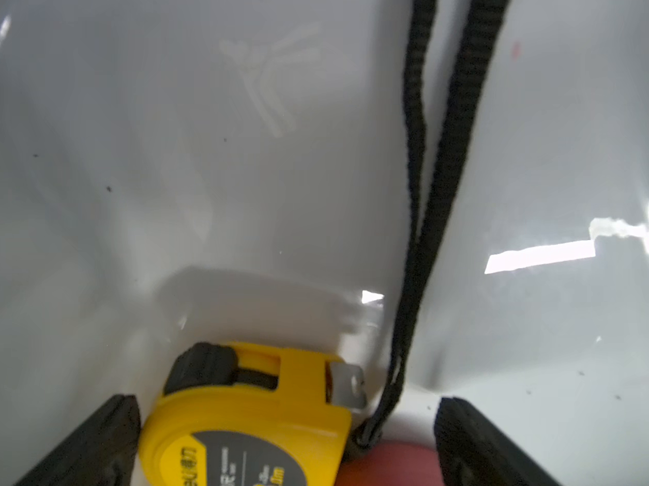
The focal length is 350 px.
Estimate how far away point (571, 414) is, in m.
0.096
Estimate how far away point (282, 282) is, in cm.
9.5
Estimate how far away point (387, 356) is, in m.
0.099
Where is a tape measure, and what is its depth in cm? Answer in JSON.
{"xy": [246, 428], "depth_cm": 8.2}
